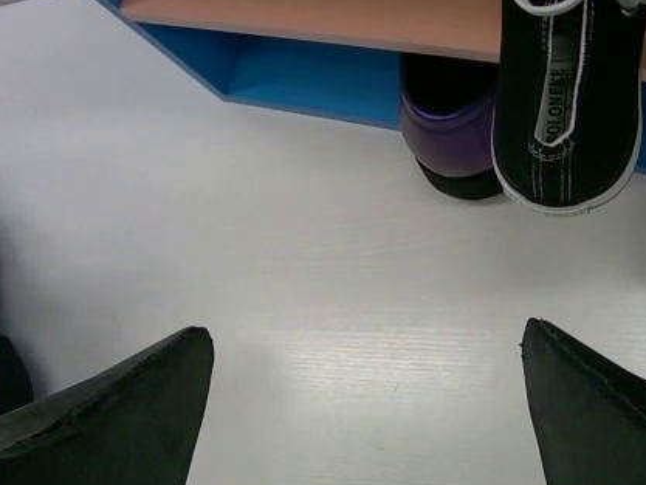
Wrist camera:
**Question:** I wonder if pixel (x=578, y=315) is further away from the camera than pixel (x=121, y=426).
**Answer:** Yes

**Question:** Tell me how far it is between pixel (x=485, y=155) and pixel (x=634, y=222). Measure in mm. Number only.
**Answer:** 117

**Question:** Is pixel (x=634, y=222) less than 520 millimeters out from the lens?
**Answer:** Yes

**Question:** What depth does the camera see pixel (x=482, y=347) at (mm)? Number only.
**Answer:** 416

**Question:** If I'm looking through this camera, how far away is pixel (x=474, y=116) (mm)? Number only.
**Answer:** 346

**Question:** Pixel (x=485, y=155) or pixel (x=199, y=116): which one is farther away from the camera?
**Answer:** pixel (x=199, y=116)

**Question:** In the actual world, pixel (x=482, y=347) is how far from pixel (x=474, y=116) (mm)? Number only.
**Answer:** 163

